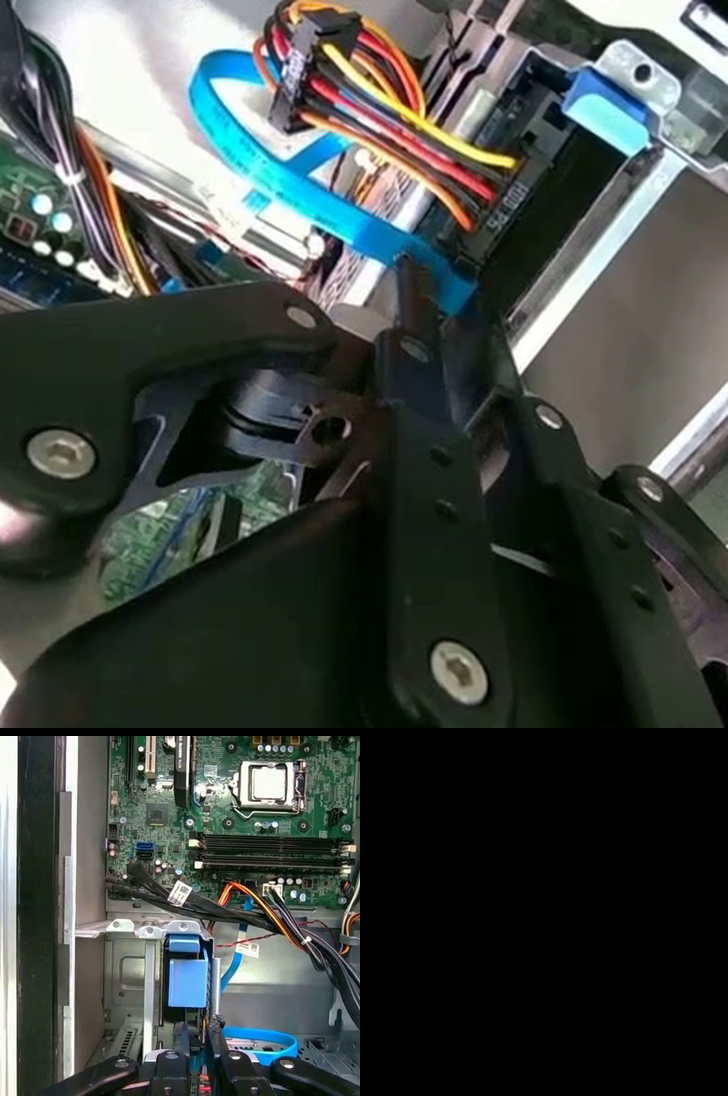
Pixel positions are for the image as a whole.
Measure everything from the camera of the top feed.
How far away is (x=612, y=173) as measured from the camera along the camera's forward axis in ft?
0.493

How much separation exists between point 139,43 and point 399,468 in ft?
0.820

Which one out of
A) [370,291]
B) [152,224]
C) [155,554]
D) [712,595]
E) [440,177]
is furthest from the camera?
[155,554]

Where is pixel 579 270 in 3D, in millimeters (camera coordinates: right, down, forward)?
(47, -20, 157)

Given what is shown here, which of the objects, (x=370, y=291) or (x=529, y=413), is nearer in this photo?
(x=529, y=413)

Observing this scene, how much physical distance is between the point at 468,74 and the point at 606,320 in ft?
0.380

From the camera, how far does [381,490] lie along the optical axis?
87mm

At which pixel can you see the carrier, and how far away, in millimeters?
[609, 107], 134 millimeters

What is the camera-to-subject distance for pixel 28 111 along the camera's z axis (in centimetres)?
21.7

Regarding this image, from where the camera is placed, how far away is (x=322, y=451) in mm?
119

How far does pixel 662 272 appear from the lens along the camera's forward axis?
23.9cm

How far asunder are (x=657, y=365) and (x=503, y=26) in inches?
4.36

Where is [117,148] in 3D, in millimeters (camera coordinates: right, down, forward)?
(-99, -87, 297)

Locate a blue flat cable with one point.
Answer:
(314,200)

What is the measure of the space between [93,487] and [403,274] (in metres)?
0.088

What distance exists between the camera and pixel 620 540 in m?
0.096

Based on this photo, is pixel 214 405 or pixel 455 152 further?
pixel 455 152

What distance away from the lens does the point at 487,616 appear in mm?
74

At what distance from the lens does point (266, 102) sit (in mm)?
286
